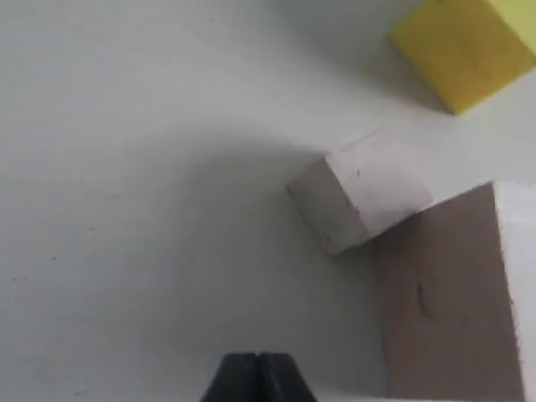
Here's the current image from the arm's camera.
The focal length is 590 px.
If the photo were rotated 90 degrees counterclockwise, would the small cube near (353, 194) appear below or above the yellow cube near (485, 29)? Return JSON.
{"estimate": "below"}

Reading the image from its right edge, does the small cube near (353, 194) come later than the yellow cube near (485, 29)? Return JSON.
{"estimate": "yes"}

Suppose the image is rotated 180 degrees. Which of the large cube near (513, 283) or the yellow cube near (485, 29) would end up nearer the bottom edge? Return JSON.
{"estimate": "the yellow cube"}

To set a cup down as far from the large cube near (513, 283) as possible, which side of the image should it go on, right or left? Return JSON.
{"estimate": "left"}

